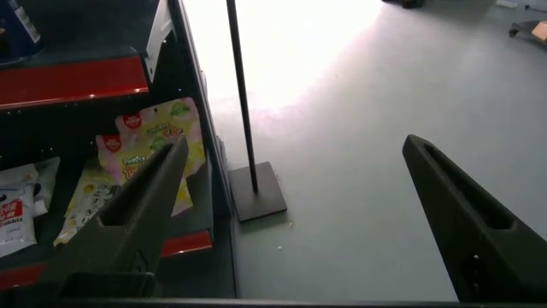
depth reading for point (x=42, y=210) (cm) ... 64.3
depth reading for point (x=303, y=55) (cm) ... 214.2
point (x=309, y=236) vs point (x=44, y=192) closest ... point (x=44, y=192)
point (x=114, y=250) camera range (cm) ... 6.9
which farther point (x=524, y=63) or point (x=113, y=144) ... point (x=524, y=63)
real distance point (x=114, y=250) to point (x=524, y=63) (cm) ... 300.5
